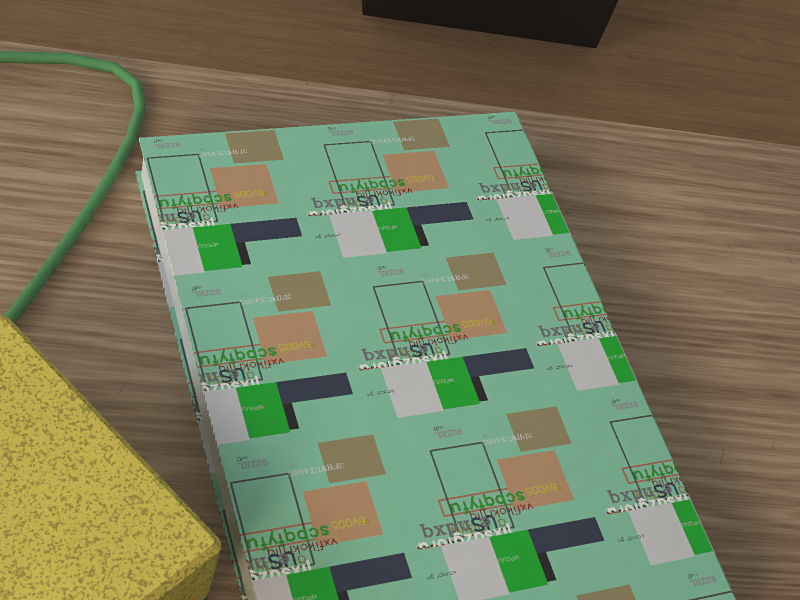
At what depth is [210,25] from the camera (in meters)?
1.717

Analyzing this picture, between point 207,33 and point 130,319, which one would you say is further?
point 207,33

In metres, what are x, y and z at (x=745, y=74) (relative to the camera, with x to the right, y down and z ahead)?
(0.476, -0.310, 1.895)

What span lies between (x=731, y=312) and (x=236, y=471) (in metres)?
0.192

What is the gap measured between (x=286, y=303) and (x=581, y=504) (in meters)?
0.105

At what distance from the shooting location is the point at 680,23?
6.330ft

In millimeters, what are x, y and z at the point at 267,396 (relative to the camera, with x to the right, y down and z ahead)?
(-38, 28, 393)

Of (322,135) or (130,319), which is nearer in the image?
(130,319)

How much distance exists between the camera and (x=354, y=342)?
410 mm

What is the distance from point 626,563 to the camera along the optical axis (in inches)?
15.22

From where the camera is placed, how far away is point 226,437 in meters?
0.382

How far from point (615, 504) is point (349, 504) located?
0.258ft

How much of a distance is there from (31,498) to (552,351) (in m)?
0.167

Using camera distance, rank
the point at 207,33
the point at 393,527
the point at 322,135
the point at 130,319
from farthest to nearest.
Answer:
the point at 207,33 → the point at 322,135 → the point at 130,319 → the point at 393,527

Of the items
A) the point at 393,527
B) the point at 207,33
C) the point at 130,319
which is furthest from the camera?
the point at 207,33

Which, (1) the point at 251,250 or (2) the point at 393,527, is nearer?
(2) the point at 393,527

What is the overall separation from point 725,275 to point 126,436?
0.218 m

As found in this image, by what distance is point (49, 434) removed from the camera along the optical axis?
0.348 metres

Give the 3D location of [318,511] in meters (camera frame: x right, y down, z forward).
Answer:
(-0.022, 0.058, 0.375)

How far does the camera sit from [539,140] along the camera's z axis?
1.653ft

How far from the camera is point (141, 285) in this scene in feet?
1.399

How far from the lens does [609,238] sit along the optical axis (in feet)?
1.584

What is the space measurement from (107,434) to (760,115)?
1.626 metres
